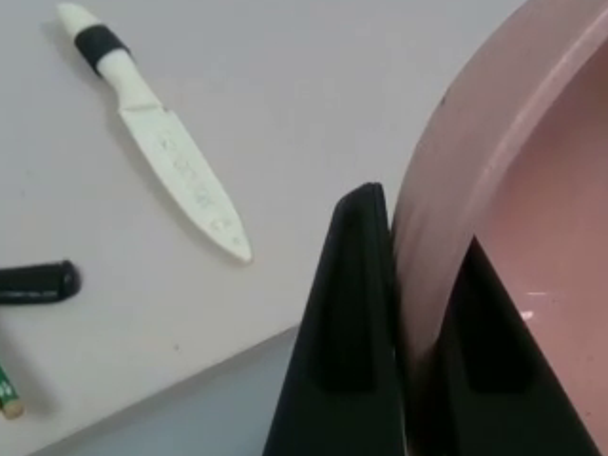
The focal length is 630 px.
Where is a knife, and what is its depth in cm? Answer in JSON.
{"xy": [154, 124], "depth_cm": 33.7}
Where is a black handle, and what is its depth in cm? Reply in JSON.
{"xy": [40, 284], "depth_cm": 27.0}
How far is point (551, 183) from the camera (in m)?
0.140
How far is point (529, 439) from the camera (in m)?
0.071
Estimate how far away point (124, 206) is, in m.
0.311
